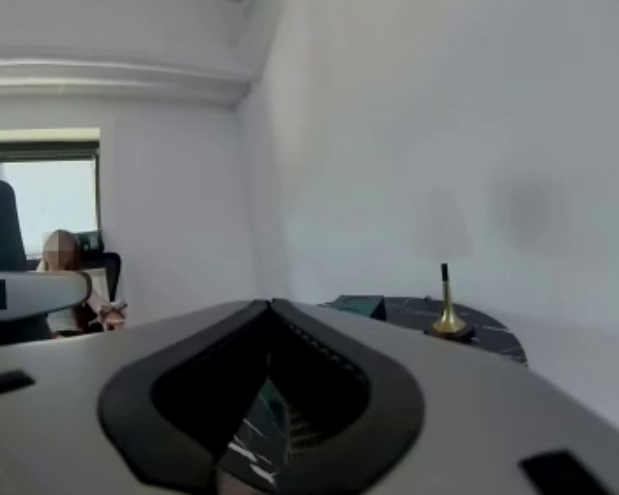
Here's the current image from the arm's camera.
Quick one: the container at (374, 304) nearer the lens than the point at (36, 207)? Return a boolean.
True

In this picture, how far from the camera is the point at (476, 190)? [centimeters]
72.4 cm

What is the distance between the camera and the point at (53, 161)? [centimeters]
135.5 cm

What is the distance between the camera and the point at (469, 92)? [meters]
0.645 m

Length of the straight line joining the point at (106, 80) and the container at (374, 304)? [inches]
71.0 in

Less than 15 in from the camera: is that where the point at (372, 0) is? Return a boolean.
False

